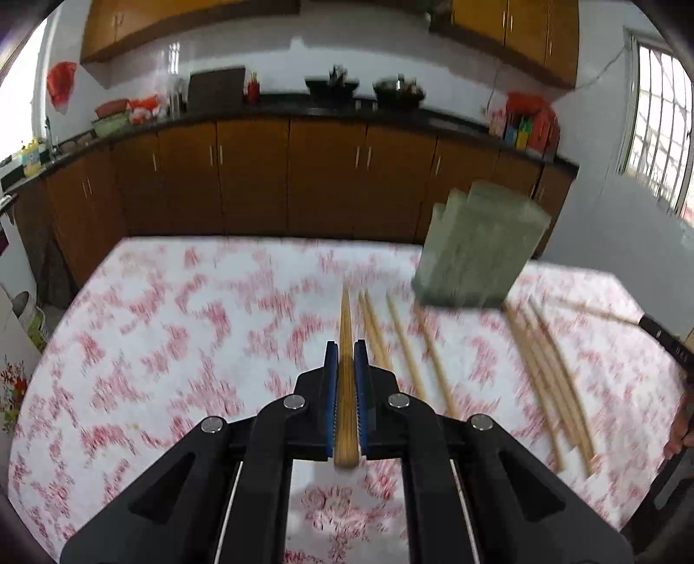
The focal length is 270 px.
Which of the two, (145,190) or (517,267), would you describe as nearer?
(517,267)

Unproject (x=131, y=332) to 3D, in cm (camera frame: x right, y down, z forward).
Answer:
(-23.4, 5.6, 21.9)

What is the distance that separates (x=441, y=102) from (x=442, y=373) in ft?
6.384

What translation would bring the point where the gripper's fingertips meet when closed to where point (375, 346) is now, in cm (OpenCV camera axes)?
(3.0, 2.9, 12.9)

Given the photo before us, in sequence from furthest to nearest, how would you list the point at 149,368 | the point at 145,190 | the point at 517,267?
the point at 145,190, the point at 517,267, the point at 149,368

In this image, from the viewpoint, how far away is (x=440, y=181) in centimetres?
134.5

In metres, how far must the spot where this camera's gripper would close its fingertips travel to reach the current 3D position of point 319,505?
0.124

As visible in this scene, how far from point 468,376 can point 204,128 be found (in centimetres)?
144.7

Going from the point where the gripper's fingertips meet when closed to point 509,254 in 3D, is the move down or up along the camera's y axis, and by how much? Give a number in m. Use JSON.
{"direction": "up", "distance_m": 0.065}

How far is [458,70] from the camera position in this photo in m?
1.331

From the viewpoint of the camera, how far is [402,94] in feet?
3.903

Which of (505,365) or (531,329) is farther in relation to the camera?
(531,329)

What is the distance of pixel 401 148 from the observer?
48.12 inches

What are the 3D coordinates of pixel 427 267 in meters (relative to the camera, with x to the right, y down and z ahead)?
(0.093, -0.017, 0.298)

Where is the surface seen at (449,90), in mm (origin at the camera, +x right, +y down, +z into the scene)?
(731, -1359, 1437)

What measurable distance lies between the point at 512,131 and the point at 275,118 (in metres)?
1.653

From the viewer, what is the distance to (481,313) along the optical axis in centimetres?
31.5

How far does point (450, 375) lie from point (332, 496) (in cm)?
15.8

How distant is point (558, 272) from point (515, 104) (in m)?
1.793

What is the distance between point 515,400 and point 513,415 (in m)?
0.019

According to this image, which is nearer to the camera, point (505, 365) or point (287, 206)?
point (505, 365)

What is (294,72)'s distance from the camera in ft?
4.336

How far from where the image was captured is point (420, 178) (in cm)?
133.3

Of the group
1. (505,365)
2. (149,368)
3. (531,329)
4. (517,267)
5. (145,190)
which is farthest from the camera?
(145,190)

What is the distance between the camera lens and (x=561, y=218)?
1486 mm

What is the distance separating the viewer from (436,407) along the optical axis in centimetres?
21.1

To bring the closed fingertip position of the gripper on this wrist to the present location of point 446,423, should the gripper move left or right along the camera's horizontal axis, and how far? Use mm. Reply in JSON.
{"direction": "right", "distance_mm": 30}
